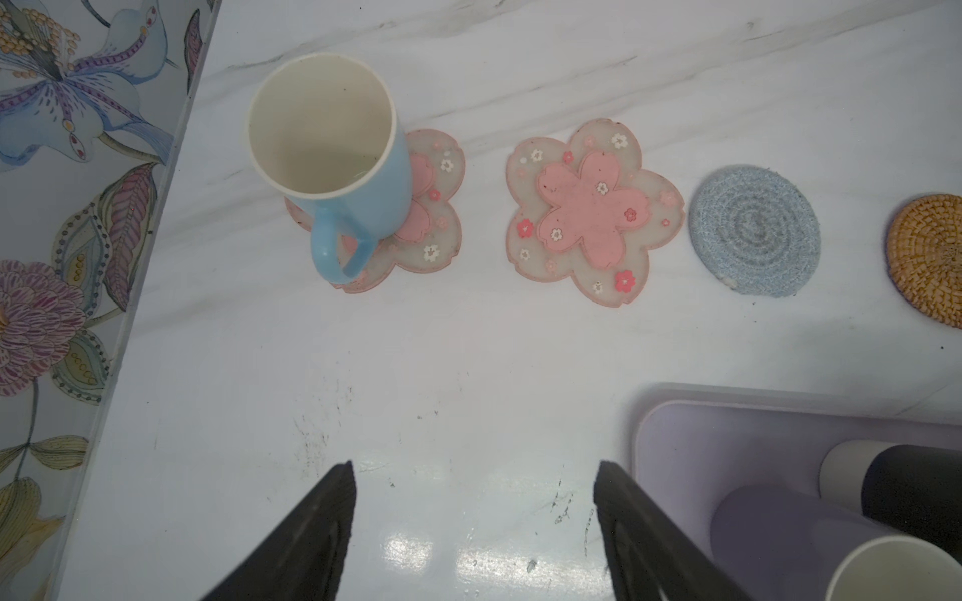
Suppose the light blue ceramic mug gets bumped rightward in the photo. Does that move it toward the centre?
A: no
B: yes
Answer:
B
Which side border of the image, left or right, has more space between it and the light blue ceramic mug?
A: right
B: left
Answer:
A
